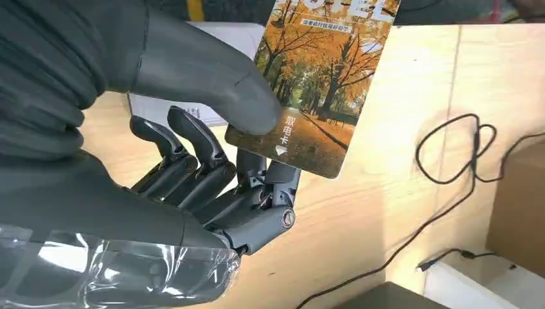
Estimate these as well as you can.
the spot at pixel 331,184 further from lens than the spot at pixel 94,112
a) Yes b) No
a) Yes
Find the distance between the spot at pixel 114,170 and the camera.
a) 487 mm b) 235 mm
b) 235 mm
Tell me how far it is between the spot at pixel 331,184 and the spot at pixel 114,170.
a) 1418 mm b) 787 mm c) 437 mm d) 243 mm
d) 243 mm
